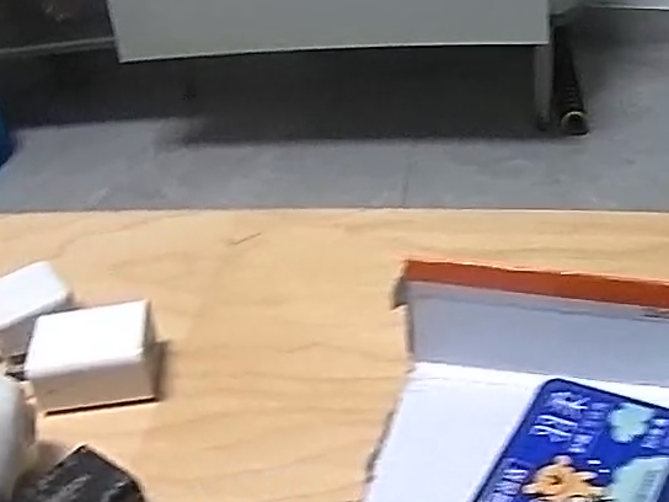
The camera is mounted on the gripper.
**To get to the blue tin at <587, 452> in this view, which way must the white charger box at <87, 358> slide, left or right?**
right

**Does the white charger box at <87, 358> have a width smaller than 100 mm?**
yes

**For reaching the white charger box at <87, 358>, does the blue tin at <587, 452> go up or down in the picture?**
up

